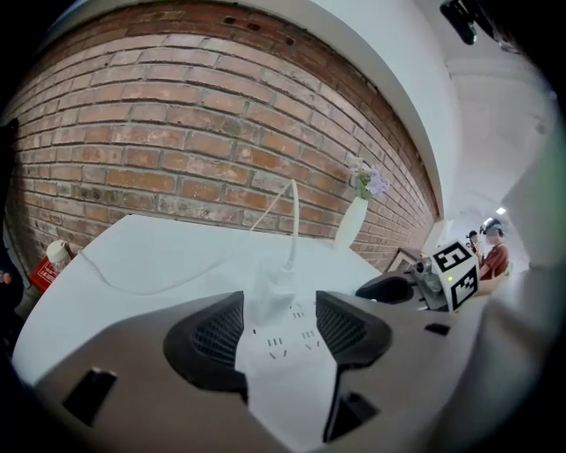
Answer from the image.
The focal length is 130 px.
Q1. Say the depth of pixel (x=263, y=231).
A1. 442 millimetres.

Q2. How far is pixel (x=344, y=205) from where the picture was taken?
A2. 529 millimetres.

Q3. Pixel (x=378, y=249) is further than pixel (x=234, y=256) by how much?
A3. 561 millimetres.

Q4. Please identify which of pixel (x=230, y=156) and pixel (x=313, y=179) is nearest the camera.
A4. Pixel (x=230, y=156).

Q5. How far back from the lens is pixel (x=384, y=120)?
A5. 426 millimetres.

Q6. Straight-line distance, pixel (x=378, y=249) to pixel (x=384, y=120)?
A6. 813 millimetres.

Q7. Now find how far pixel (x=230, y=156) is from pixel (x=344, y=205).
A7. 462 millimetres.

